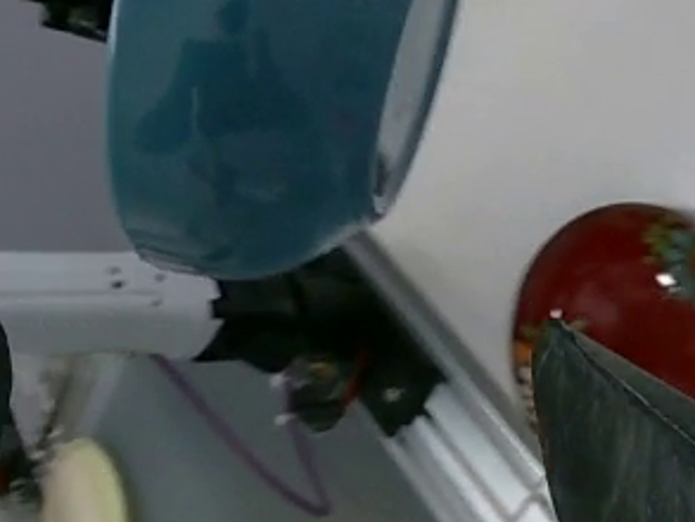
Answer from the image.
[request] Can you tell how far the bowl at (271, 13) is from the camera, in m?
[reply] It's roughly 0.148 meters from the lens.
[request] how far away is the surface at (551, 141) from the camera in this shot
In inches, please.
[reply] Maybe 23.3 inches.
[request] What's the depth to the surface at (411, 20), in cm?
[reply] 16.9 centimeters.
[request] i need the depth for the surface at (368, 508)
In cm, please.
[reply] Approximately 70.0 centimeters.
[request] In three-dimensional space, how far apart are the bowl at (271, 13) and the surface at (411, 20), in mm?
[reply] I'd say 33 millimeters.
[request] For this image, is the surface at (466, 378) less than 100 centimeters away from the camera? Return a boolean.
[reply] true
